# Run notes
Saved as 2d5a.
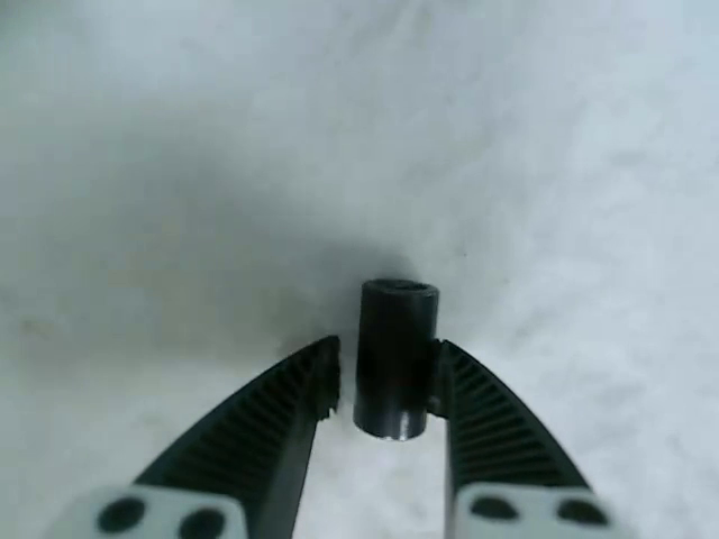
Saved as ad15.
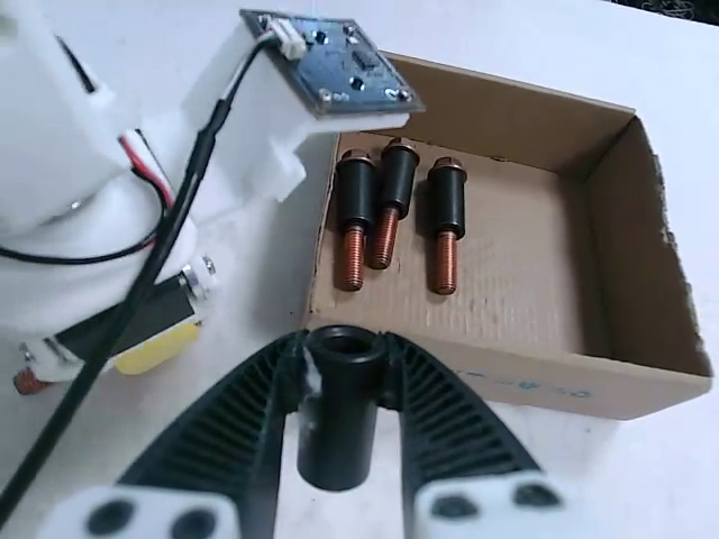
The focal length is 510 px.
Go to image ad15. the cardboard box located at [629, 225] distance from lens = 25 centimeters.
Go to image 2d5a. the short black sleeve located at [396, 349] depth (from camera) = 12 centimeters.
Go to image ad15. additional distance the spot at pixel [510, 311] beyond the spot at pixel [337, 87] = 12 centimeters.
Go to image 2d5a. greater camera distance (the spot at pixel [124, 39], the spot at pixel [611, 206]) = The spot at pixel [611, 206].
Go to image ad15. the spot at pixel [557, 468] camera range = 21 centimeters.
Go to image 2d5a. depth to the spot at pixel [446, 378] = 11 centimeters.
